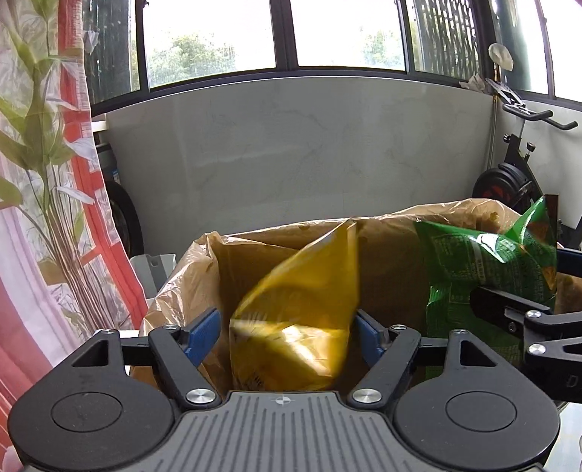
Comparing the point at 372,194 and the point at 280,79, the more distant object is the point at 372,194.
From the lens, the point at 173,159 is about 1.2 m away.
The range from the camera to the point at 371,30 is 1.2 m.
